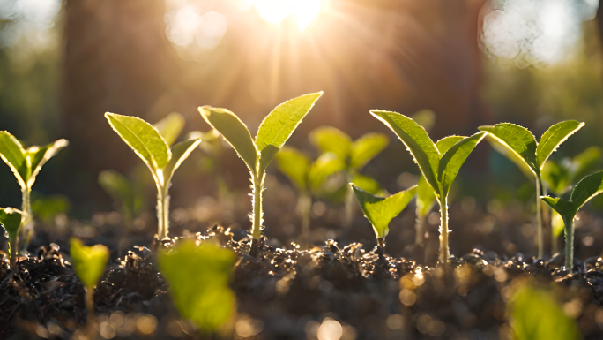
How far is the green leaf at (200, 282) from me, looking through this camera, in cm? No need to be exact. In camera coordinates, the green leaf at (200, 282) has a depth of 10 cm.
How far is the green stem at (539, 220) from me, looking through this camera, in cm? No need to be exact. In camera coordinates, the green stem at (539, 220) has a depth of 18 cm.
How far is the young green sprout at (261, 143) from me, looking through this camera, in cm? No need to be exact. In camera coordinates, the young green sprout at (261, 143) has a depth of 17 cm.
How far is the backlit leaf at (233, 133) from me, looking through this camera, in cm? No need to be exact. In camera coordinates, the backlit leaf at (233, 133) has a depth of 16 cm.
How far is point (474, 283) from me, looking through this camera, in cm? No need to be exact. In camera coordinates, point (474, 283) has a depth of 14 cm.
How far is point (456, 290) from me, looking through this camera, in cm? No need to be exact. In camera coordinates, point (456, 290) has a depth of 14 cm.
